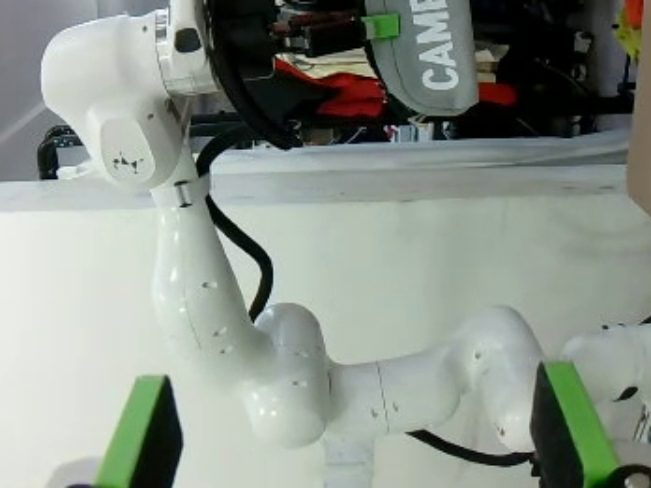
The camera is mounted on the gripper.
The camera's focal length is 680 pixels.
Q1. Need the closer of the point at x=55, y=23 and the point at x=395, y=152 to the camera.
A1. point at x=395, y=152

Q2. Give me the direct distance from the point at x=564, y=335 to the point at x=268, y=165. [metres] Leave out the unit.
A2. 1.14

Q3. Checking: how far is the point at x=268, y=165 from my camera right now, in metres? Leave out the unit.
A3. 2.23

Q4. Is the point at x=214, y=451 farther from the camera than the point at x=100, y=98, or is it the other way around?
A4. point at x=214, y=451

